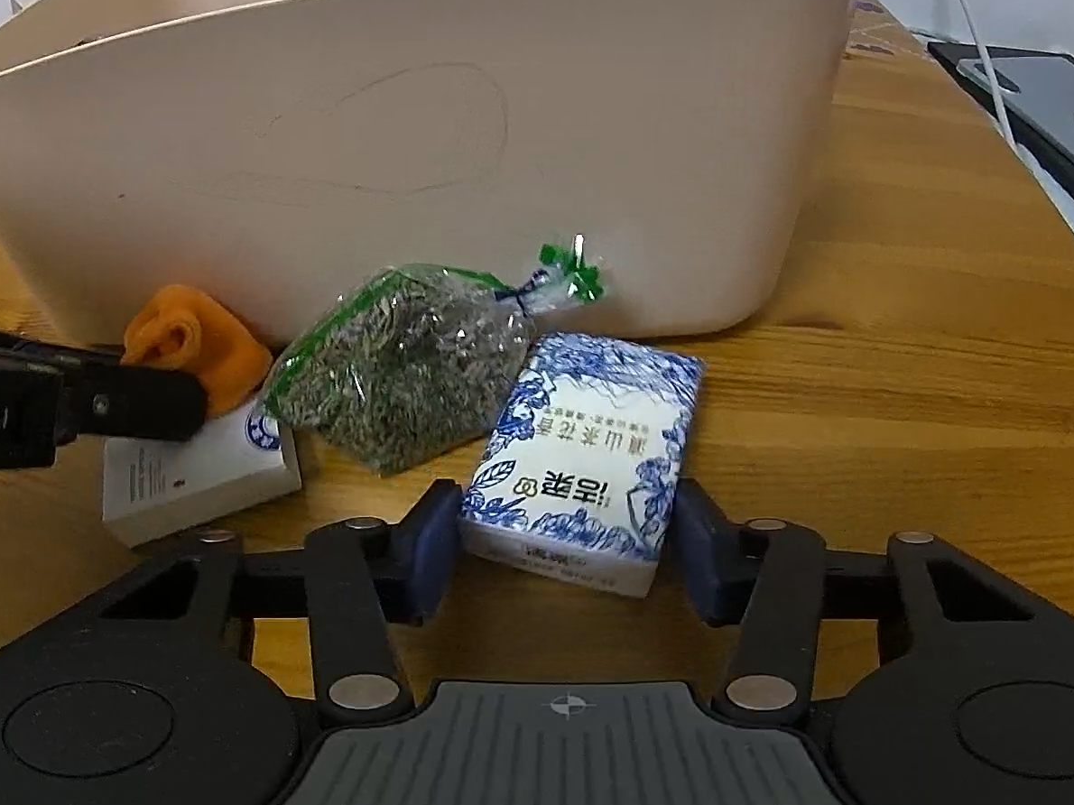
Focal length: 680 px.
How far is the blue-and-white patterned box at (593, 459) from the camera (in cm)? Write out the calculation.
True span ≈ 4.1 cm
Edge pixels: (492, 434), (676, 480)
Span in the image = √((676 − 492)² + (480 − 434)²) = 190 px
Depth = focal length × true span ÷ span in the image = 680 × 4.1 ÷ 190 = 14.7 cm
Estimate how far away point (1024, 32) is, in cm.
54.6
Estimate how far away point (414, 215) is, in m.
0.16
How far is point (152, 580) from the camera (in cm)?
7.4
